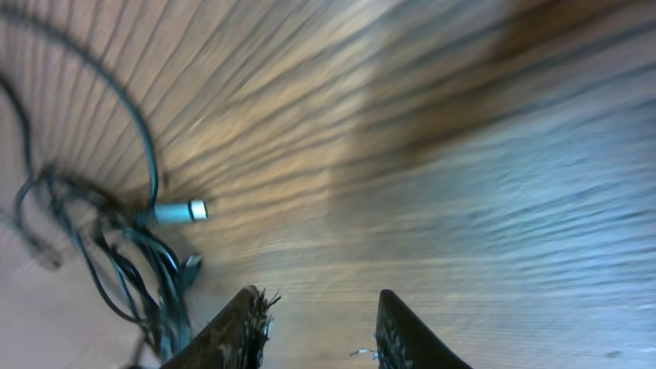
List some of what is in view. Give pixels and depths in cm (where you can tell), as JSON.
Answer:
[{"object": "silver plug", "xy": [183, 211], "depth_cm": 18.6}, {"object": "cables", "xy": [113, 246]}]

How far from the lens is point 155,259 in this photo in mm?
218

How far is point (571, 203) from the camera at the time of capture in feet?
0.303

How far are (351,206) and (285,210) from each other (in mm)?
34

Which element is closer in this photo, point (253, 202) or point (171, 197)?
point (253, 202)

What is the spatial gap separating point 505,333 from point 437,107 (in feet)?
0.336

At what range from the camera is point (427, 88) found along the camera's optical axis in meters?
0.091

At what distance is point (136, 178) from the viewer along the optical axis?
0.191m

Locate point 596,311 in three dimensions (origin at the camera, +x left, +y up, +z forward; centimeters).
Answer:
(-9.0, -4.3, 11.0)

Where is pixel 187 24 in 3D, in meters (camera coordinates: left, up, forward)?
(0.047, 0.054, 0.113)

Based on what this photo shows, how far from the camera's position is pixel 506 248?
0.111m

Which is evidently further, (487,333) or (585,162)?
(487,333)

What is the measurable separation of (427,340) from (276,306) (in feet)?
0.538

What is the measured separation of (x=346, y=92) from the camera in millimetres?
102

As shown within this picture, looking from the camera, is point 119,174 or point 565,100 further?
point 119,174

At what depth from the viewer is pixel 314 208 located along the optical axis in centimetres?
14.0

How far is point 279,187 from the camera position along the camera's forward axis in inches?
5.58

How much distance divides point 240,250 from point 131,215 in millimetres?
85
